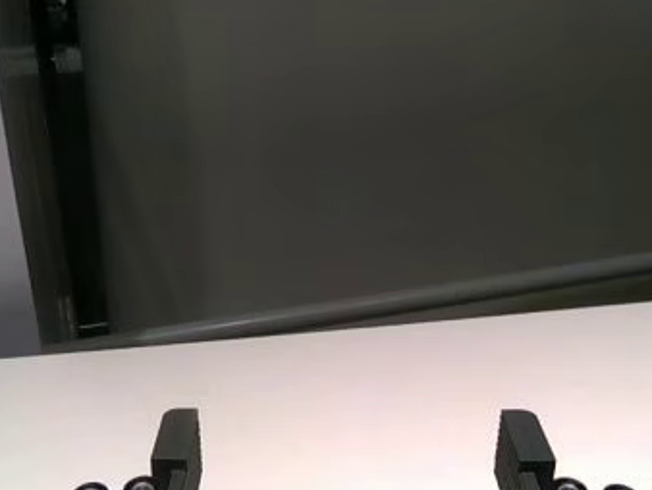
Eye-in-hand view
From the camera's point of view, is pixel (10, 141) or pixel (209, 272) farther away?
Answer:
Pixel (209, 272).
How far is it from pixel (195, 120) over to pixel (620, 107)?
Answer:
54.3 centimeters.
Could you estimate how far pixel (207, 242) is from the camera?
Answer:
88.1 centimeters.
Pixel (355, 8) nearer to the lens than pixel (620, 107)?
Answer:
Yes.
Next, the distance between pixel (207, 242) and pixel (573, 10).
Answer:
51.8 centimeters.
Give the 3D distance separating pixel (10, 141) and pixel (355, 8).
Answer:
47.2 centimeters.
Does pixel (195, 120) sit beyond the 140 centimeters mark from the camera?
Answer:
No.
